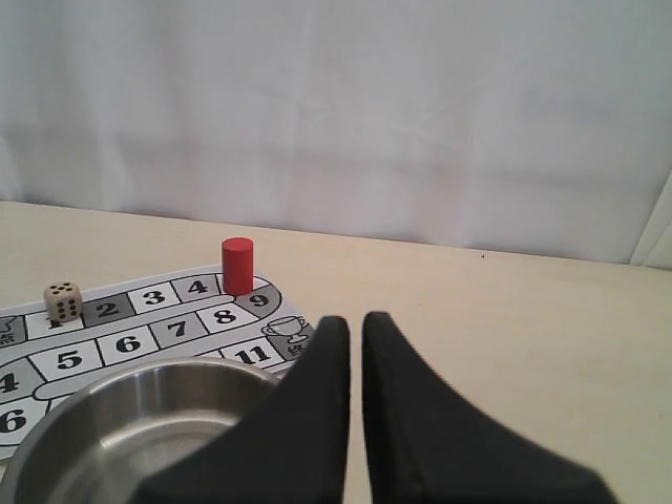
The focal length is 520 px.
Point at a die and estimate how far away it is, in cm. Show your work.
Position in the image: (63, 302)
Edges: (57, 284), (70, 321)
Span in the image = sqrt((70 - 57)^2 + (321 - 284)^2) = 39 px
Real span: about 3.7 cm
Depth = focal length * real span / span in the image = 520 * 3.7 / 39 = 49.3 cm
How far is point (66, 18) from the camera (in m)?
0.64
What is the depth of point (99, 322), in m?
0.50
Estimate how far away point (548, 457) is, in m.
0.06
